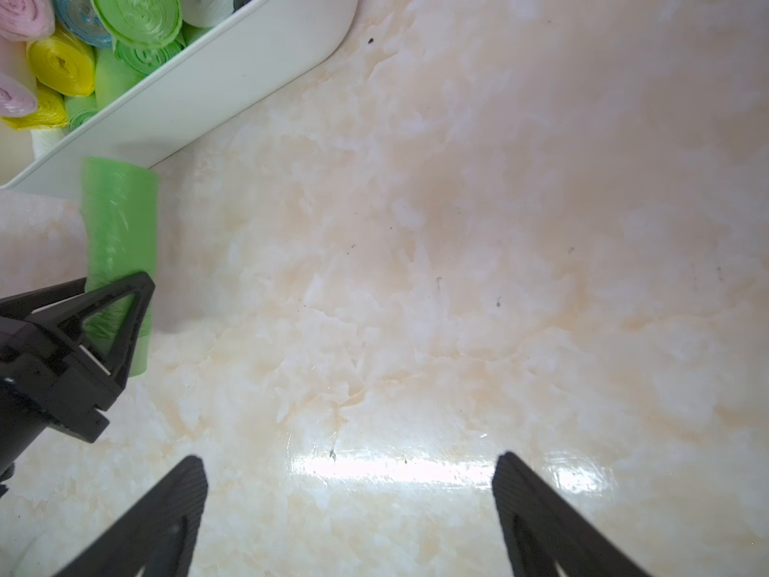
Do I correct left or right to get aligned with the box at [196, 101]?
(A) left (B) right
(A)
wrist camera: gripper needs up or down to point at the box?
(A) up (B) down
(A)
How much approach distance remains between the fingertips and the box?
(A) 20.4 centimetres (B) 9.5 centimetres
(A)
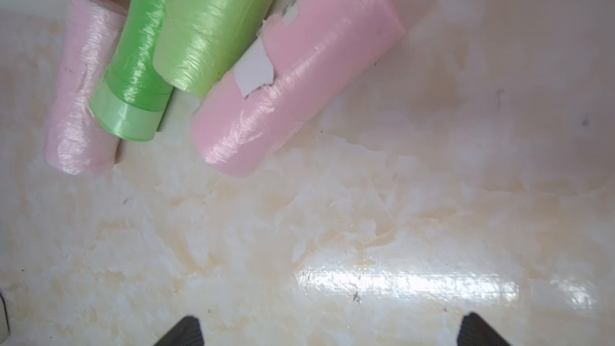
Do I correct left or right to get aligned with the torn label?
(A) left (B) right
(A)
wrist camera: gripper needs up or down to point at the torn label?
(A) up (B) down
(A)
How much approach distance remains between the fingertips and the torn label?
(A) 15.4 centimetres (B) 9.4 centimetres
(B)
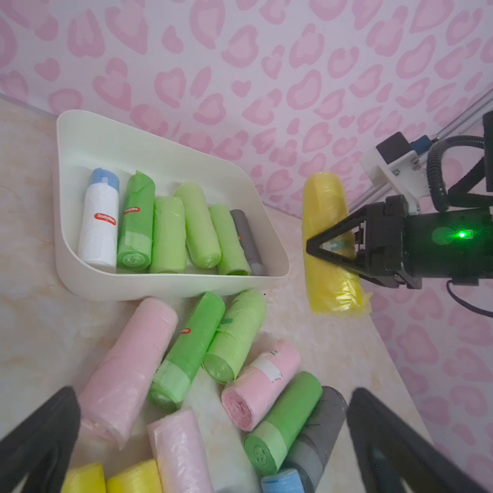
Do I correct left or right to get aligned with the packed rolls?
(A) left (B) right
(A)
How much approach distance remains between the fingertips and the packed rolls?
(A) 46.8 centimetres (B) 29.7 centimetres
(B)
